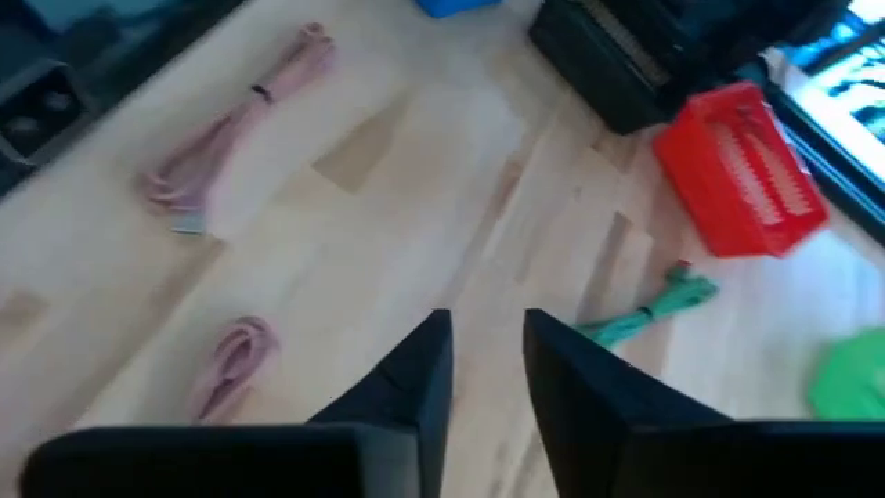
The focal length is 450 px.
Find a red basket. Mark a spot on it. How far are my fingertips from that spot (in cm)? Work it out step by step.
Where the fingertips would meet: at (494, 325), depth ≈ 10.9 cm
Red basket: at (739, 219), depth ≈ 38.3 cm
Forward = object depth - fingertip depth = 38.3 - 10.9 = 27.4 cm
Right of the fingertips ≈ 23.7 cm
Down from the fingertips ≈ -4.4 cm
Straight-line distance = sqrt(forward^2 + right^2 + down^2) = sqrt(27.4^2 + 23.7^2 + (-4.4)^2) = 36.5 cm
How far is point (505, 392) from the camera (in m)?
0.295
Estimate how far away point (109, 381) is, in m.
0.215
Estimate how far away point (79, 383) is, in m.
0.211
